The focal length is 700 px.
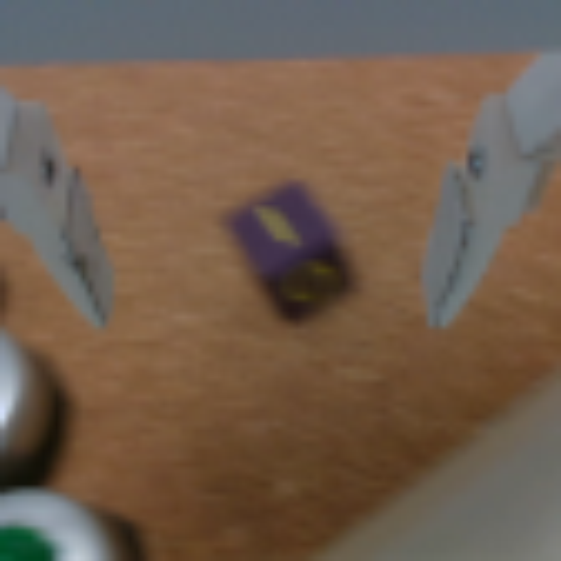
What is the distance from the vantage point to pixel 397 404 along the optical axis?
0.842 ft

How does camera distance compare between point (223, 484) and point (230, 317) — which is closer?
point (223, 484)

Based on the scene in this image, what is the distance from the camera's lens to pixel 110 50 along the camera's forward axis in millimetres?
400

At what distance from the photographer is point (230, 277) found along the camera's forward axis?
30.4 cm

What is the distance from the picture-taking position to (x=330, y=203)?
0.311 meters

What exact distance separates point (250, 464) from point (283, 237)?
84 millimetres

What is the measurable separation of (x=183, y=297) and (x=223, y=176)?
2.61 inches

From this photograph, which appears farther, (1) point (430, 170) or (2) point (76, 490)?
(1) point (430, 170)

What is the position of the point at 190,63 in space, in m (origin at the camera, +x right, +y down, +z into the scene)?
(-0.053, -0.119, 0.384)

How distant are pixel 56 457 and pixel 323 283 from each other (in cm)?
12.6

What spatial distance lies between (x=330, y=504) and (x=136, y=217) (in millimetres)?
165

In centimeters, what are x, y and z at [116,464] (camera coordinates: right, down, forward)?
(-6.5, 7.0, 27.2)

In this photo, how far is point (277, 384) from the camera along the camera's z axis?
0.894 ft

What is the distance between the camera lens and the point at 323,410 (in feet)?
0.861

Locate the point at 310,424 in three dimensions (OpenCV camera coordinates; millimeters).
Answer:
(9, 53, 261)

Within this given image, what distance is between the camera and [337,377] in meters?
0.268

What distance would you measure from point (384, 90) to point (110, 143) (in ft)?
0.465

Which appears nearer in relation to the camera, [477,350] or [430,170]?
[477,350]

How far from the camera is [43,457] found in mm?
278

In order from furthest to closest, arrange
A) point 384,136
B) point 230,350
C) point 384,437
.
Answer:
point 384,136
point 230,350
point 384,437

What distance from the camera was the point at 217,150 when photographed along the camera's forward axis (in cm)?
34.5

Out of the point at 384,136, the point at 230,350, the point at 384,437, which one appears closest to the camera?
the point at 384,437

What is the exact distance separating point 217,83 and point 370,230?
13.1 cm
